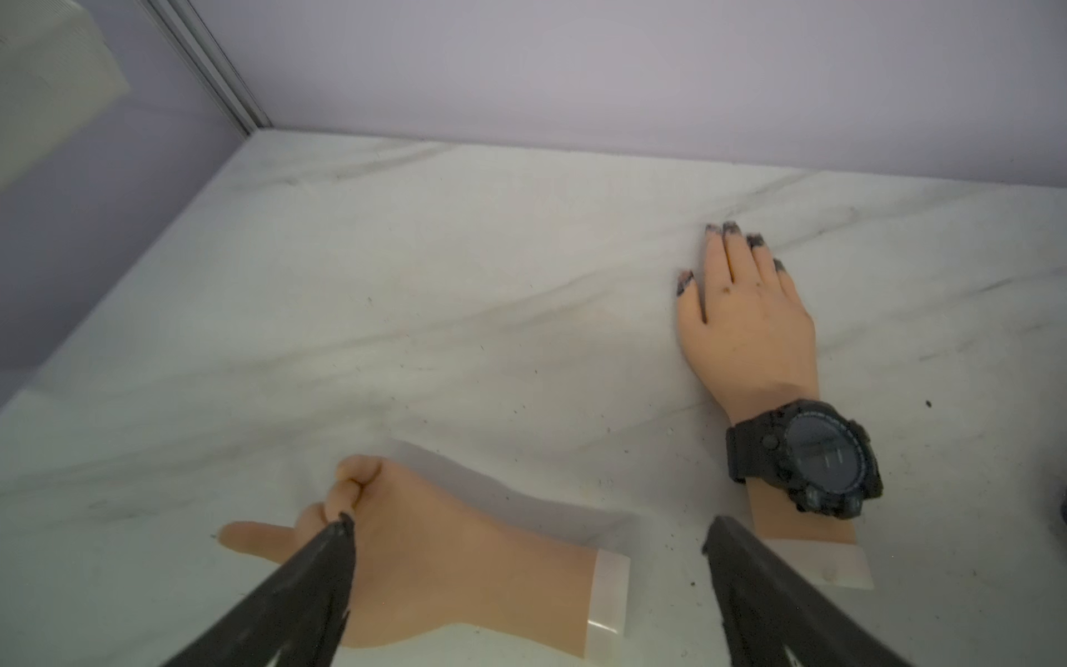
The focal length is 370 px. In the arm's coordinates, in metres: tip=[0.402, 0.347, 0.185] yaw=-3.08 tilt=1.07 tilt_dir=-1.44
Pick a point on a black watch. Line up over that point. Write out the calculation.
Black watch: at (802, 448)
Going straight down, the gripper lands at: (556, 570)
Offset right in the image ~ 0.129 m
Offset up in the image ~ 0.049 m
Image right, in the arm's axes = (cos(yaw), sin(yaw)) = (cos(-3.08), sin(-3.08)) = (-0.998, -0.062)
Image up, in the arm's axes = (-sin(yaw), cos(yaw)) = (0.062, -0.998)
Move = offset right * image right + offset up * image up = 0.129 * (-0.998, -0.062) + 0.049 * (0.062, -0.998) = (-0.126, -0.057) m
Goal = tip + move = (0.402, 0.347) + (-0.126, -0.057) = (0.276, 0.290) m
Length of the move = sqrt((-0.126)**2 + (-0.057)**2) = 0.138 m
Lined up already (within 0.02 m)? 0.138 >= 0.02, so no
